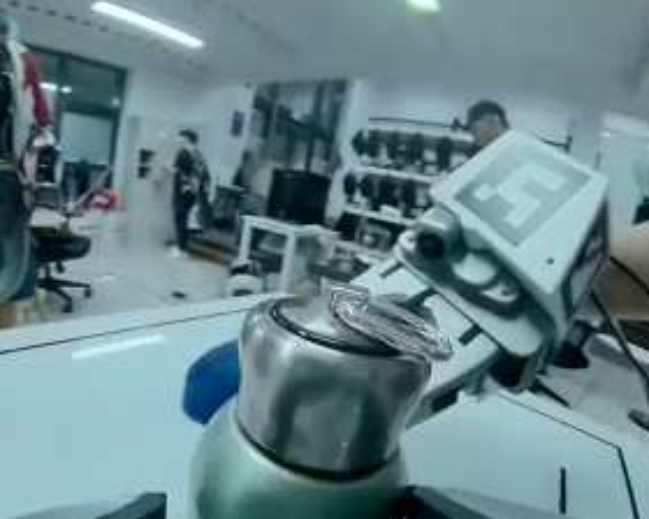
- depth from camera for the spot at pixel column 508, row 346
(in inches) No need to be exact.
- Roughly 6 inches from the viewpoint.
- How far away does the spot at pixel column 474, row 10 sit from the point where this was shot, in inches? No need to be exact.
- I'd estimate 103 inches.
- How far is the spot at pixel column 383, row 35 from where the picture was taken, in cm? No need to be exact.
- I'd say 340 centimeters.
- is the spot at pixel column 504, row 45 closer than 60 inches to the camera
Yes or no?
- No
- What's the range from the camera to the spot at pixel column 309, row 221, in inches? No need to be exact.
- Somewhere near 131 inches.
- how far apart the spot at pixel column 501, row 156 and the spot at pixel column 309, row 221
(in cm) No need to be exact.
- Close to 318 centimeters.
